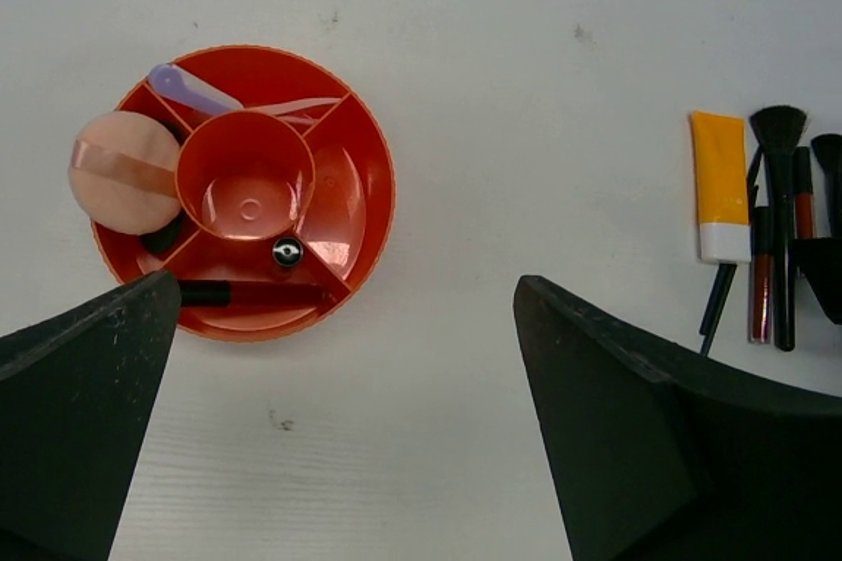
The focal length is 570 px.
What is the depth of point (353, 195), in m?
0.339
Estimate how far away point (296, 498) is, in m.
0.344
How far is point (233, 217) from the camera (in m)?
0.337
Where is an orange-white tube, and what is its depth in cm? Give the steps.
Pixel: (716, 135)
Edges: (716, 114), (726, 261)
Size in pixels = sqrt((726 - 716)^2 + (261 - 114)^2) = 147 px
Actual size: about 11.5 cm
Distance = focal length * actual size / size in pixels = 570 * 11.5 / 147 = 44.6 cm
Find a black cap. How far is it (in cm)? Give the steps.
Pixel: (762, 217)
Edges: (762, 207), (762, 254)
Size in pixels = 254 - 207 = 47 px
Actual size: about 3.6 cm
Distance = focal length * actual size / size in pixels = 570 * 3.6 / 47 = 43.7 cm
